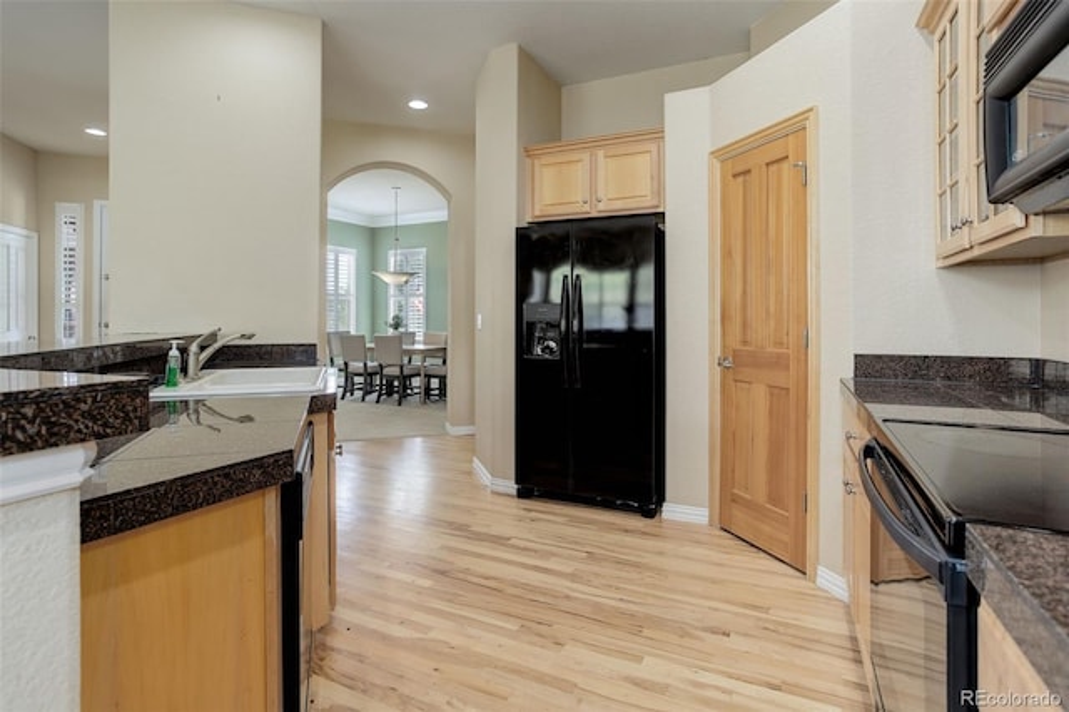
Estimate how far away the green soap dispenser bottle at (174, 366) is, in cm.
180.3
